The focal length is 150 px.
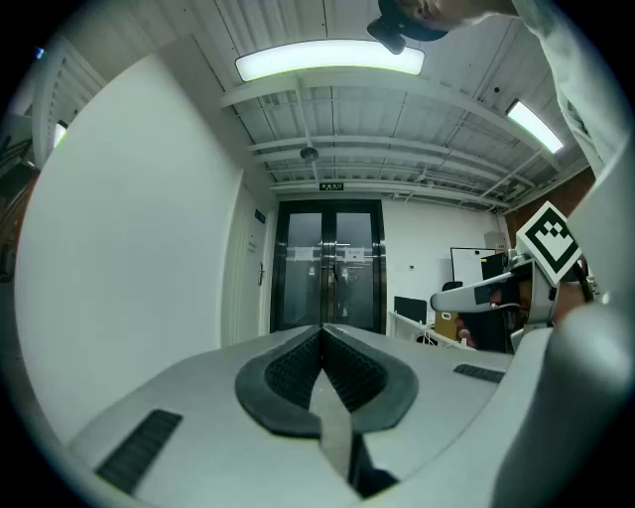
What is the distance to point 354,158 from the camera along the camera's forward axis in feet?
6.139

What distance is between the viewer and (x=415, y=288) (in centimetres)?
214.0

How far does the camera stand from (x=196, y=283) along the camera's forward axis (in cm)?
95.5

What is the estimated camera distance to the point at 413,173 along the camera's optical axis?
1876mm

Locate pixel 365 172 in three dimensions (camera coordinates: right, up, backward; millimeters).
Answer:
(751, 1267, -2114)

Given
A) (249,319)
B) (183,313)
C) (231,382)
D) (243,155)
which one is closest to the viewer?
(231,382)

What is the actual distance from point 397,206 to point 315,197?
1.487 metres

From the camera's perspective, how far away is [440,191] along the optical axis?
1951 mm

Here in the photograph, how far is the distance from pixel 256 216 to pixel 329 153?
1.248 metres

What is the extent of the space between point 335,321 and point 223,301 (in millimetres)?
1705

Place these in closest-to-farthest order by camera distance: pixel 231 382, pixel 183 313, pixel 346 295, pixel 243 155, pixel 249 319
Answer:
1. pixel 231 382
2. pixel 183 313
3. pixel 243 155
4. pixel 249 319
5. pixel 346 295

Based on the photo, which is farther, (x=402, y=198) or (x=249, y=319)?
(x=402, y=198)

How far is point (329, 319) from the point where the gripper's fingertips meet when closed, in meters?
2.432

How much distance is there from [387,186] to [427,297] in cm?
190.0

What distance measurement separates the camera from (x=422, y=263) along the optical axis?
219.5 cm

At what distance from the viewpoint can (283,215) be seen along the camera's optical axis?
269.2 cm

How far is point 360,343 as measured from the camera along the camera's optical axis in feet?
0.249

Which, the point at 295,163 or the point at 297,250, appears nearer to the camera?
the point at 295,163

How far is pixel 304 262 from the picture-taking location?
2529 mm

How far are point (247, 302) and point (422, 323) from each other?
78.87 inches

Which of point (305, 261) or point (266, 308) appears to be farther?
point (305, 261)

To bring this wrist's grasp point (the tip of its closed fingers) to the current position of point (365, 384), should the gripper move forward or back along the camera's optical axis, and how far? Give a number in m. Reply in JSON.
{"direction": "back", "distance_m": 0.050}

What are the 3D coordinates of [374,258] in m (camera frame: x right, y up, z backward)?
(0.954, -0.091, -2.411)

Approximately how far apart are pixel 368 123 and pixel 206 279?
2234mm

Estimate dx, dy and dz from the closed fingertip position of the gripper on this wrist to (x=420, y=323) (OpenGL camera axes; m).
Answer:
(1.050, -0.680, -1.173)

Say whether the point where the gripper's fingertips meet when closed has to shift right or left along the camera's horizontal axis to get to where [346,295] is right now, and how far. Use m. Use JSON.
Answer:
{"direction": "right", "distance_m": 0.466}

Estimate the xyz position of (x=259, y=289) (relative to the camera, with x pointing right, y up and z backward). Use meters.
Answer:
(-0.834, -0.522, -2.041)
